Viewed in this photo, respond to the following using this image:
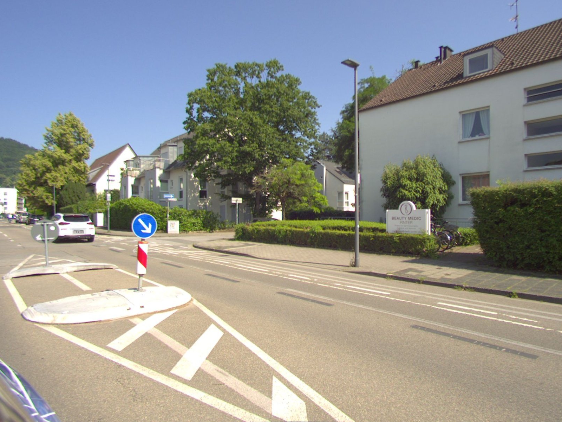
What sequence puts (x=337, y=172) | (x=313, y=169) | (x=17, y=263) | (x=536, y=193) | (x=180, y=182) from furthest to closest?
(x=337, y=172) > (x=180, y=182) > (x=313, y=169) > (x=17, y=263) > (x=536, y=193)

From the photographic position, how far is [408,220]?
40.0 ft

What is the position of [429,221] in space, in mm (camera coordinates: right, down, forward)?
(5027, 349, 11634)

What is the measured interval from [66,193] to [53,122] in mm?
13745

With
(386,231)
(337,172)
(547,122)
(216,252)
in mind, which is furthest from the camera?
(337,172)

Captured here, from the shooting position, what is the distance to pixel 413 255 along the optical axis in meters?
11.3

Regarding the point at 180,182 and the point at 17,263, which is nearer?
the point at 17,263

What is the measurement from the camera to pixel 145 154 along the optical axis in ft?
154

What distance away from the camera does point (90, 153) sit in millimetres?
65945

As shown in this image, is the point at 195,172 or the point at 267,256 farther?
the point at 195,172

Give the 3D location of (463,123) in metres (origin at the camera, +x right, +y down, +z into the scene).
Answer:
(8.87, -4.11, 16.56)

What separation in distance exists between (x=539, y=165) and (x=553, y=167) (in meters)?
0.47

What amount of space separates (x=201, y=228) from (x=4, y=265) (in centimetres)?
2035

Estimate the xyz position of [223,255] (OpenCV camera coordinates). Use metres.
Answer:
(-2.00, 1.53, 12.46)

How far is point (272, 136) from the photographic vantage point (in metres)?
27.6

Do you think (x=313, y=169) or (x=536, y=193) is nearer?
(x=536, y=193)

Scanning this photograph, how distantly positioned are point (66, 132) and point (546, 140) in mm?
71982

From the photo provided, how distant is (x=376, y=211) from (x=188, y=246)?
10.5 m

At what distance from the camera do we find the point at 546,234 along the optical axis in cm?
863

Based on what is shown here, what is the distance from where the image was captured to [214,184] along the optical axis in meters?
37.1

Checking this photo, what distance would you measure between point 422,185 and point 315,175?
22.7ft

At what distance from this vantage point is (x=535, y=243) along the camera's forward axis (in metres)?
8.66

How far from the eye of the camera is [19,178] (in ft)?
200
